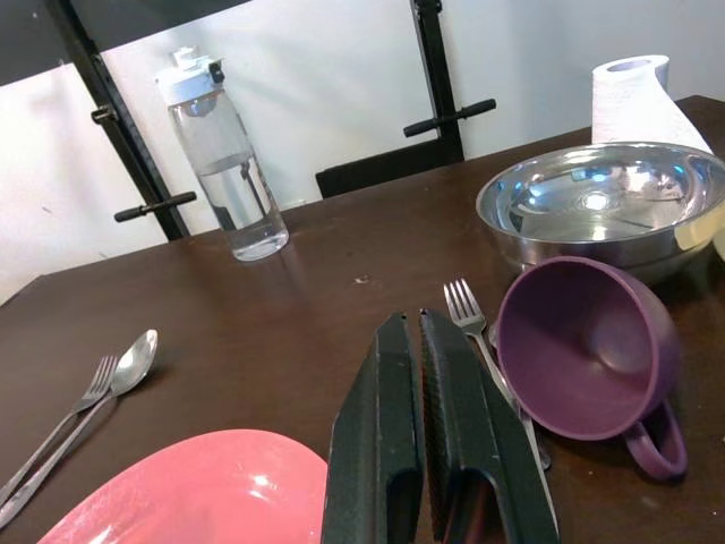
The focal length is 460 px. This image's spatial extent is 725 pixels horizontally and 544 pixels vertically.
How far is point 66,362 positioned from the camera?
0.50 metres

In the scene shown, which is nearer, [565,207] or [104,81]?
[565,207]

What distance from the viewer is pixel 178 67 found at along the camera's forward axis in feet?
1.56

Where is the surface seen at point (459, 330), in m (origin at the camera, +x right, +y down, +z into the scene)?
(0.020, 0.013, 0.093)

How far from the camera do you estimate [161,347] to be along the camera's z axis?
1.530 feet

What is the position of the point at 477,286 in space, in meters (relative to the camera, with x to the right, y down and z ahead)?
(0.099, 0.018, 0.392)

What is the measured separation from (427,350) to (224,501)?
246 mm

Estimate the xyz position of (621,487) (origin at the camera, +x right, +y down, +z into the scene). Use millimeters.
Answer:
(125, 107, 218)

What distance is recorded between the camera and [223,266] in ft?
1.95

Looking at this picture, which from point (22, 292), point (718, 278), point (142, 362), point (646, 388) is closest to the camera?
point (646, 388)

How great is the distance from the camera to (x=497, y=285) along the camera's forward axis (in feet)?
1.26

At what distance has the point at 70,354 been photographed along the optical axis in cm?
51.2

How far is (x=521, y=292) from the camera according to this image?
0.27 m

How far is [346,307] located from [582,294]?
0.22 meters

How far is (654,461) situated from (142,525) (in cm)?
28.5

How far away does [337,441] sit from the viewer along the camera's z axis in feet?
0.23

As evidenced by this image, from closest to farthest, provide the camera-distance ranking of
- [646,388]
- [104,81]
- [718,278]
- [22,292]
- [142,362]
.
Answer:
[646,388], [718,278], [142,362], [22,292], [104,81]

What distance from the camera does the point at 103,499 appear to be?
0.955ft

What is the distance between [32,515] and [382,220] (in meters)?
0.42

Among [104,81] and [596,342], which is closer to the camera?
[596,342]

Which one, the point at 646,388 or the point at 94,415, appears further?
the point at 94,415

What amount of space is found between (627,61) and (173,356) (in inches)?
22.42

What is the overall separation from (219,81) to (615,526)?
50.3 cm
